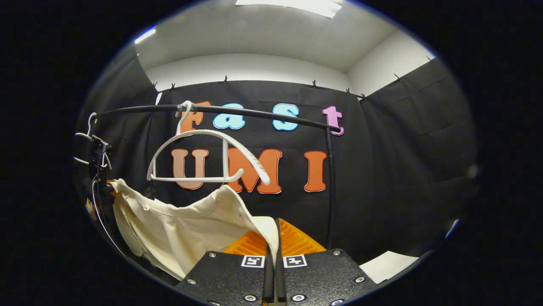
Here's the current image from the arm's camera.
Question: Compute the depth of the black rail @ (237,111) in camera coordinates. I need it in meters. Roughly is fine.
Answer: 0.30 m

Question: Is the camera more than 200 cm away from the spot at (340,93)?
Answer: No

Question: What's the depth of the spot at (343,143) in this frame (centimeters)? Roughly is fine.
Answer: 95 cm

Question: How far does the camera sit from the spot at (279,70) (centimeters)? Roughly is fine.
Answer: 151 cm

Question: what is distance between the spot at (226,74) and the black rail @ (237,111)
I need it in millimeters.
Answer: 1580 mm

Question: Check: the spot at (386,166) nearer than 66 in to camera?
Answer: Yes

